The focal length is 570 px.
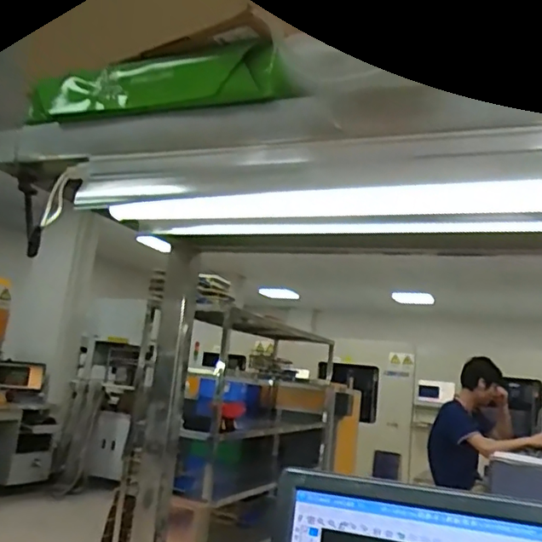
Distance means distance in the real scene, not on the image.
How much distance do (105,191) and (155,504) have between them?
0.373m

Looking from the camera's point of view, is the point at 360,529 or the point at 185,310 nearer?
the point at 360,529

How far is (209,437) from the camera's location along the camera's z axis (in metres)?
2.657

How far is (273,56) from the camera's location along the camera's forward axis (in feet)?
1.161

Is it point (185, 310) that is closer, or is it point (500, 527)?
point (500, 527)

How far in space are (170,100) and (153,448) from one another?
15.70 inches

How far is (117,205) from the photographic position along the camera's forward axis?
43.5 cm

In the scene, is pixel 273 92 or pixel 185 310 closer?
pixel 273 92

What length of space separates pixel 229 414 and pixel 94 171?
2.307 m

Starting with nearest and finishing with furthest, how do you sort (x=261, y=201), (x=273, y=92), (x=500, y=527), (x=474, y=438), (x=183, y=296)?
(x=273, y=92)
(x=500, y=527)
(x=261, y=201)
(x=183, y=296)
(x=474, y=438)

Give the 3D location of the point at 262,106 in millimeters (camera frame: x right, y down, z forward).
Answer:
(-5, -107, 369)

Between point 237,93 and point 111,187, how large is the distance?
0.128 meters

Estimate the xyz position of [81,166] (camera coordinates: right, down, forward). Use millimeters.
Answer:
(-135, -74, 404)

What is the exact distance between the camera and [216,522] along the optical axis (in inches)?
99.86

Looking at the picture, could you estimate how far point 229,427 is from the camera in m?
2.714

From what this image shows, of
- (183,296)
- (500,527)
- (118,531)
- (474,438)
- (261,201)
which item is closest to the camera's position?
(500,527)

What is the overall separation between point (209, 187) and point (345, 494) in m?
0.280

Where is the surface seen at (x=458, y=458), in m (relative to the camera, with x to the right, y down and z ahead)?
(0.893, 0.898, 2.706)

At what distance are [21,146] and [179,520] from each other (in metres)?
2.230

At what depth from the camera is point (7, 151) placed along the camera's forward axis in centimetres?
44.8

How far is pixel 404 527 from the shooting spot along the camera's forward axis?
0.418 meters

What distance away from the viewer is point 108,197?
1.404 feet

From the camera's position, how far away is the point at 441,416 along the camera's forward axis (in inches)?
107.65
